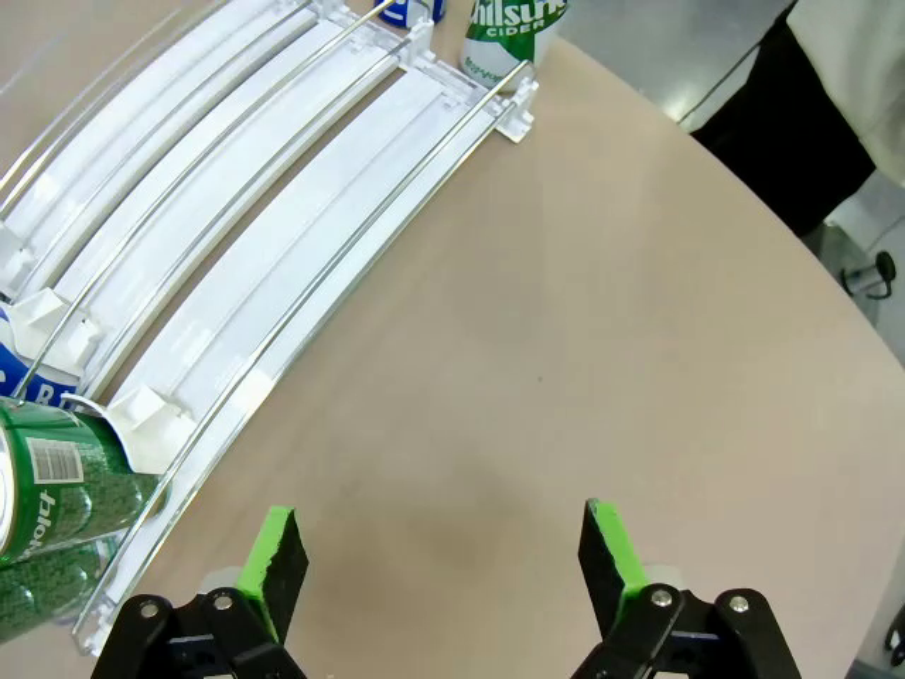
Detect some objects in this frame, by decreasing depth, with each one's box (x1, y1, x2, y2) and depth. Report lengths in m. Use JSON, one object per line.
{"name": "green soda can", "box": [461, 0, 567, 88], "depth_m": 0.254}
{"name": "blue and white can", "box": [0, 308, 78, 406], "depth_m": 0.188}
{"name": "green soda can", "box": [0, 399, 157, 566], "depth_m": 0.123}

